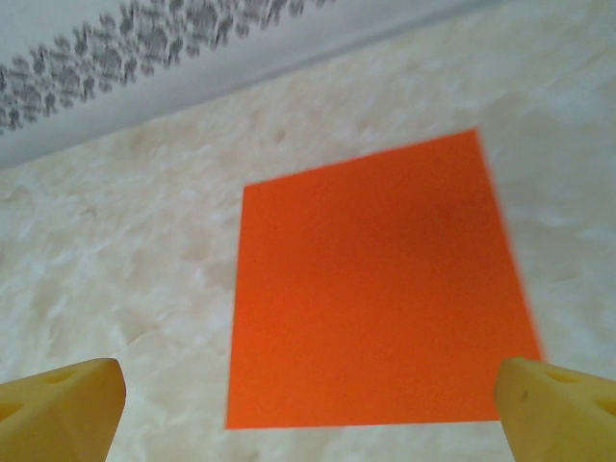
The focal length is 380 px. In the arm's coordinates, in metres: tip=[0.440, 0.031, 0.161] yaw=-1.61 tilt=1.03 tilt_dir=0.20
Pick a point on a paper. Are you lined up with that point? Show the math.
Paper: at (375, 290)
Spot straight below the gripper: (405, 423)
Error right in the picture ≈ -0.008 m
Error up in the picture ≈ 0.081 m
Picture right, in the arm's axes = (cos(yaw), sin(yaw)) = (cos(-1.61), sin(-1.61)) = (-0.039, -0.999)
Picture up, in the arm's axes = (-sin(yaw), cos(yaw)) = (0.999, -0.039)
Move = error right × picture right + error up × picture up = -0.008 × (-0.039, -0.999) + 0.081 × (0.999, -0.039) = (0.081, 0.005) m
Target = tip + move = (0.440, 0.031) + (0.081, 0.005) = (0.521, 0.036) m
Length of the move = √(0.081² + 0.005²) = 0.081 m
Lined up (within 0.02 m)? 0.081 ≥ 0.02, so no
